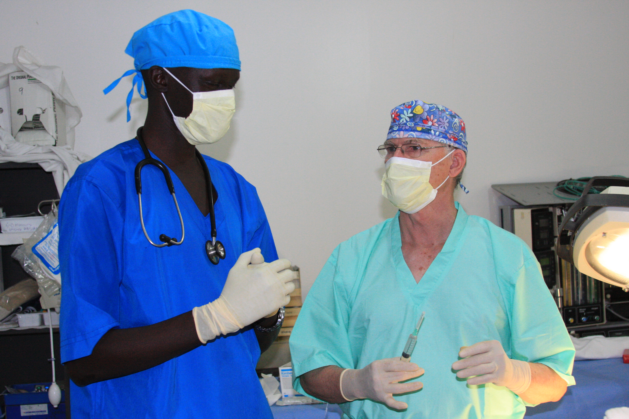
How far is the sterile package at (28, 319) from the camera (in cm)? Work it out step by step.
Edge pixels: (17, 320), (42, 319)
Real size ≈ 11.3 cm
Size in the image = √((42 - 17)² + (320 - 319)²) = 25 px
Focal length ≈ 450 px
Depth = focal length × real size / size in the image = 450 × 11.3 / 25 = 203.4 cm
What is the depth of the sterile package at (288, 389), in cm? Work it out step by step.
Edge pixels: (276, 401), (323, 401)
Real size ≈ 21.1 cm
Size in the image = 323 - 276 = 47 px
Depth = focal length × real size / size in the image = 450 × 21.1 / 47 = 202.0 cm
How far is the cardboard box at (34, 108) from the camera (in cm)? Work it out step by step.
Edge pixels: (25, 72), (25, 143)
Real size ≈ 36.1 cm
Size in the image = 143 - 72 = 71 px
Depth = focal length × real size / size in the image = 450 × 36.1 / 71 = 228.8 cm
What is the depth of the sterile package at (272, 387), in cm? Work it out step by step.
Edge pixels: (262, 373), (274, 403)
Real size ≈ 14.7 cm
Size in the image = √((274 - 262)² + (403 - 373)²) = 32 px
Depth = focal length × real size / size in the image = 450 × 14.7 / 32 = 206.7 cm
